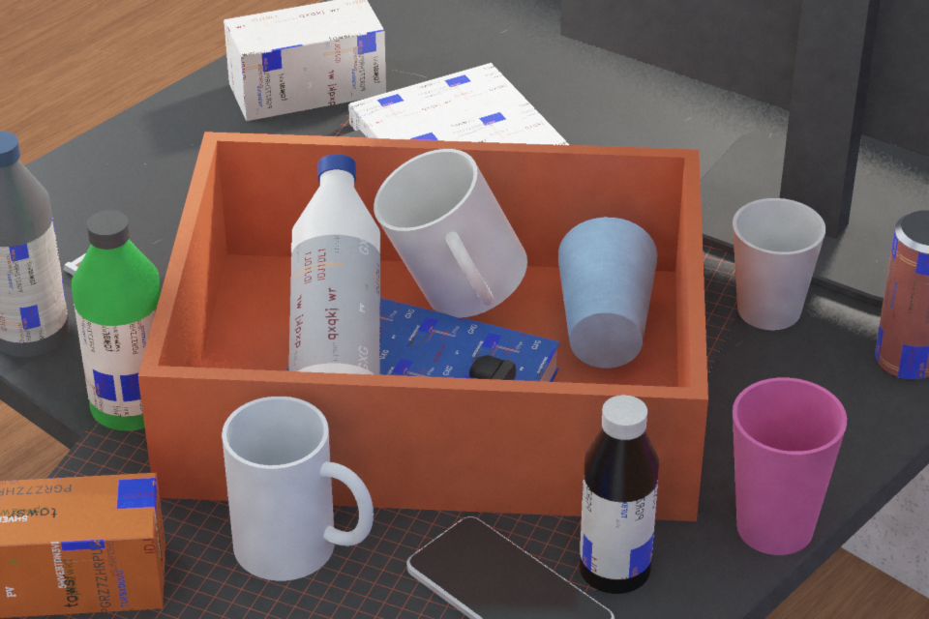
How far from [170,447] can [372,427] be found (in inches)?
5.89

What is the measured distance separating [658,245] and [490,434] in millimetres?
317

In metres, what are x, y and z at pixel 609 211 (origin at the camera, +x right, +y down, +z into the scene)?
(0.118, -0.080, 1.746)

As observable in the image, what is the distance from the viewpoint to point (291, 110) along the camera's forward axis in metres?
1.967

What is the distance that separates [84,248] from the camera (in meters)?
1.814

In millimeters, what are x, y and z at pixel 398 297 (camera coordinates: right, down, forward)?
(-54, -10, 1756)

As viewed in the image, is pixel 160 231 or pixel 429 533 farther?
pixel 160 231

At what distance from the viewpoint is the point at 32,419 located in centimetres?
168.2

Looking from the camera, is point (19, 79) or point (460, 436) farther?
point (19, 79)

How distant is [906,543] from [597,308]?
3.053 ft

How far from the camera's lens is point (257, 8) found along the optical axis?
3.441 metres

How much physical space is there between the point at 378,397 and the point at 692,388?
220 millimetres

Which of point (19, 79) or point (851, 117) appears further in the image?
point (19, 79)

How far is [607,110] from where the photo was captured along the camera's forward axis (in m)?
1.971

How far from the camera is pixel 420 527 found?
1557 mm

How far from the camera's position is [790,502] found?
1.494 metres

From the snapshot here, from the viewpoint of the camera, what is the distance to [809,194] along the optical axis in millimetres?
1793

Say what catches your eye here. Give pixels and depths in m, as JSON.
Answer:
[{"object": "plug", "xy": [493, 368], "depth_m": 1.615}, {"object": "mug", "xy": [456, 245], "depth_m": 1.613}]
